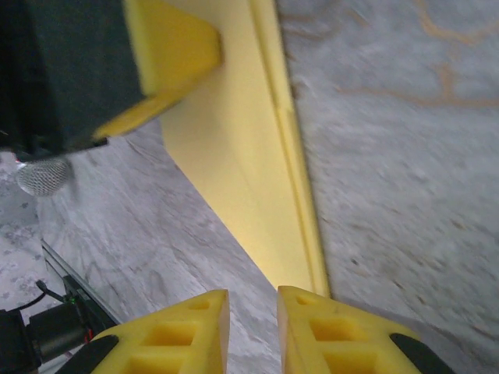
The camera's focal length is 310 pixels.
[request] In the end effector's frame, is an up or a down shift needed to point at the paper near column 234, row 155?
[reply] up
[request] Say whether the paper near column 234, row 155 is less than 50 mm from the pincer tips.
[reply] no
